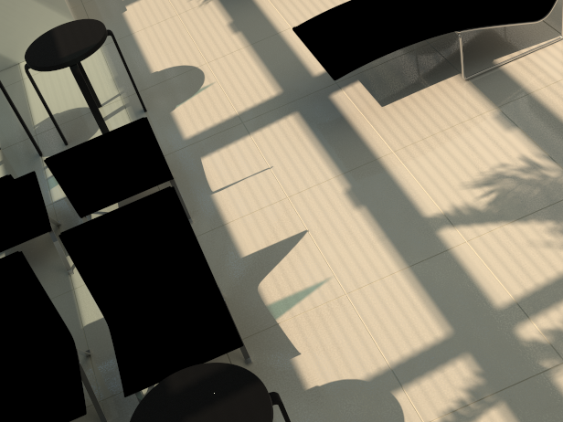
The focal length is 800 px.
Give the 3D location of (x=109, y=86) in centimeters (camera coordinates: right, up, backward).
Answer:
(-157, 109, -780)

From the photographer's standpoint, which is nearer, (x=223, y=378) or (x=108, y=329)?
(x=223, y=378)

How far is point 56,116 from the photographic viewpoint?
7.63 meters

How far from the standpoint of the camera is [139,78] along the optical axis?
7767 mm

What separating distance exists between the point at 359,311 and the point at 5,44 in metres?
5.36

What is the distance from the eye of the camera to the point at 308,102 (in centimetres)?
672

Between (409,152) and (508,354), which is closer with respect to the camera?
(508,354)

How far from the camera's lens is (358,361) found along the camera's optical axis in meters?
4.49

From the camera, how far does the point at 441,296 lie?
15.5 ft

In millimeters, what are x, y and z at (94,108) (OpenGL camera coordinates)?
(-1477, 779, -6734)

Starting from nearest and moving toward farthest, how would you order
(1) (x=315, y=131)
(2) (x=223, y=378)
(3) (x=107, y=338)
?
(2) (x=223, y=378) < (3) (x=107, y=338) < (1) (x=315, y=131)

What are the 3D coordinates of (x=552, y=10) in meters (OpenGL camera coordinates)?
(2.15, 1.54, -6.81)

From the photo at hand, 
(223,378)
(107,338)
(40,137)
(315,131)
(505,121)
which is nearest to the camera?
(223,378)

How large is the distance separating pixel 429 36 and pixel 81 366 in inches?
133

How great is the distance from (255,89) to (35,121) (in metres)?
2.11

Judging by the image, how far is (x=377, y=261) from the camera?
509cm

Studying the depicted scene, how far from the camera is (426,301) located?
4.72 m

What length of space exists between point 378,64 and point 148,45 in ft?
8.12

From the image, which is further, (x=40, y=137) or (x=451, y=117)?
(x=40, y=137)

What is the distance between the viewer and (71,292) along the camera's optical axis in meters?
5.64

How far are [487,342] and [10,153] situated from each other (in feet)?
15.6

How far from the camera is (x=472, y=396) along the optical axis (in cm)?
410

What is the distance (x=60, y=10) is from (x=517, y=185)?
5196 mm
